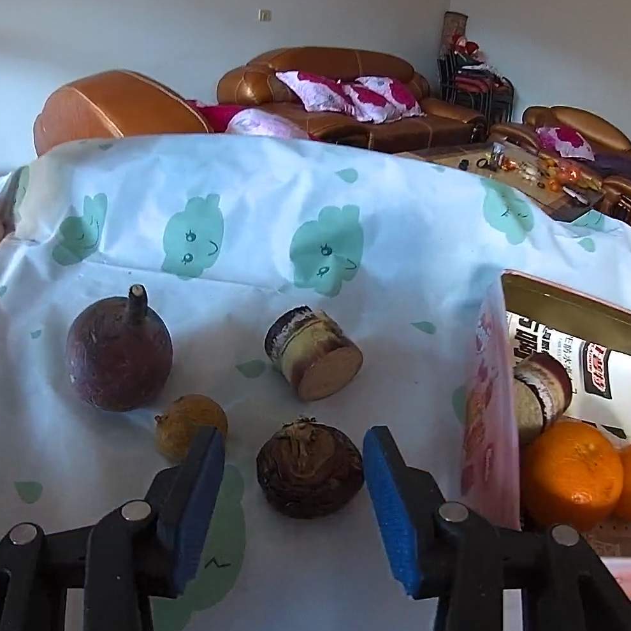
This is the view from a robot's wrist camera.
Tell me if the dark brown fruit near 309,470 would slide into a 8.8 cm opening without touching the sides.
Answer:
Yes.
closer to camera: the tin near 491,400 or the cloud-print cloth near 223,241?
Answer:
The tin.
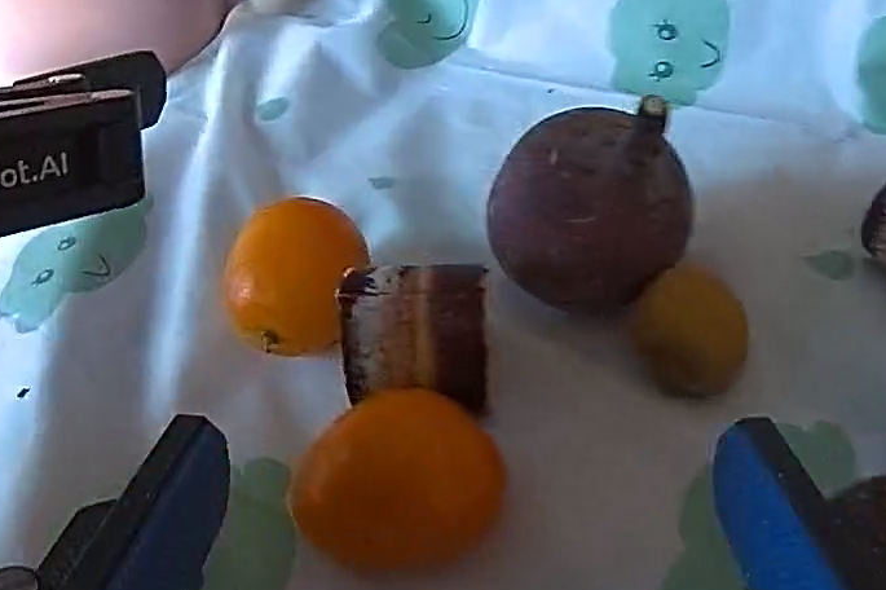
Tell me if the small yellow-brown fruit near 692,333 would slide into a 4 cm opening without touching the sides.
Answer:
Yes.
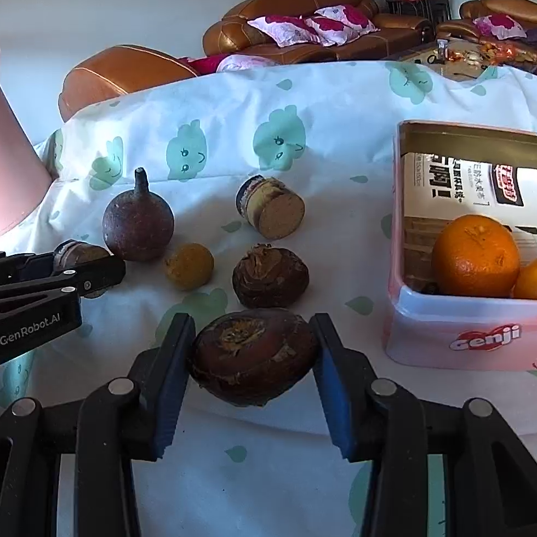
Tell me if the small yellow fruit near 189,265 would slide into a 1.6 cm opening without touching the sides.
Answer:
No.
